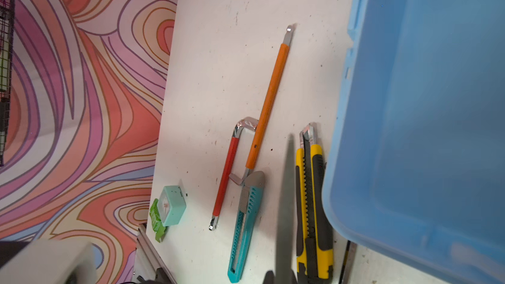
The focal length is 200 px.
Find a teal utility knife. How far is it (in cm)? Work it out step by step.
Position in the image: (251, 194)
Endpoints: (235, 282), (255, 171)
Apparent size = √((255 - 235)² + (282 - 171)²) = 113 px
True size ≈ 15.3 cm
Depth = focal length · true size / apparent size = 200 · 15.3 / 113 = 27.1 cm
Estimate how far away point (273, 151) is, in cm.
26.7
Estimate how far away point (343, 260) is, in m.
0.192
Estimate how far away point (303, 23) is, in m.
0.247
